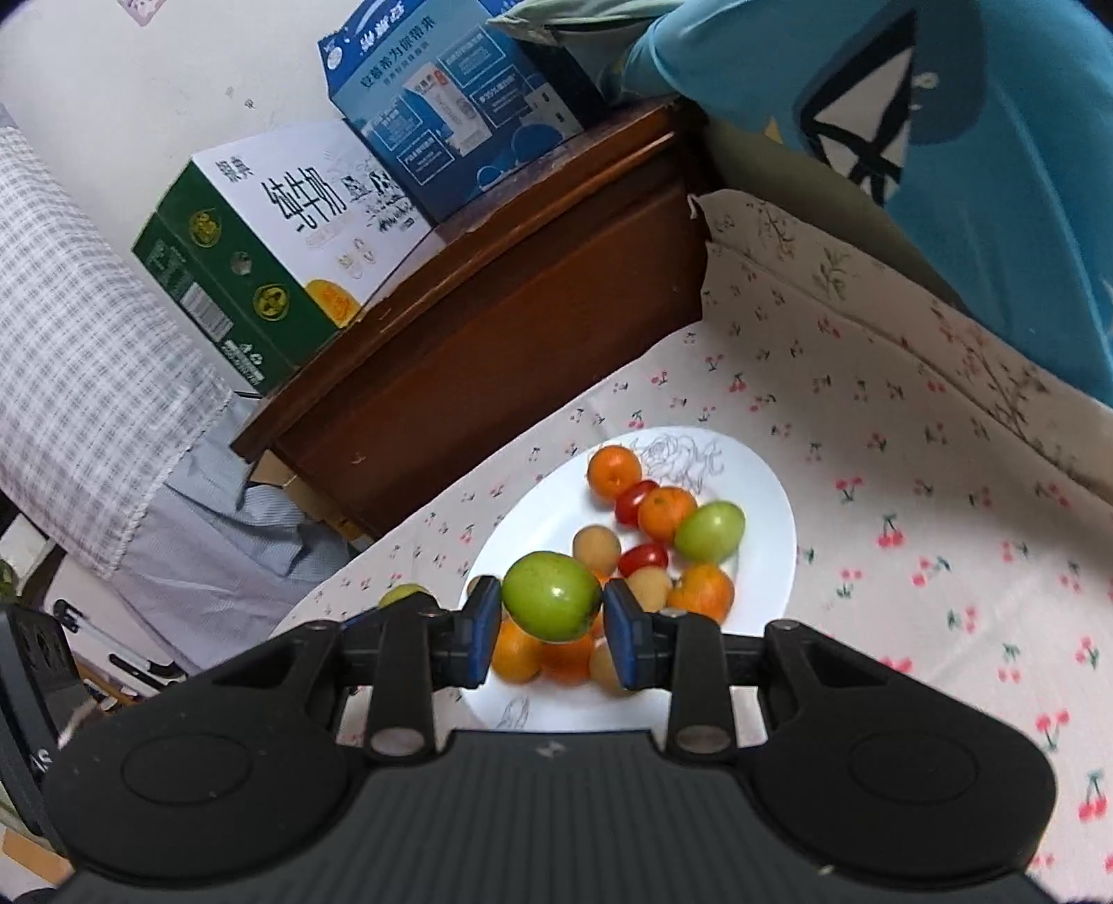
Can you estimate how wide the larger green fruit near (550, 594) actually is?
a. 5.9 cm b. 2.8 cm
b.
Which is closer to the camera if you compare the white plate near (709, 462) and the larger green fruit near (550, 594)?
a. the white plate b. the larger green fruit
b.
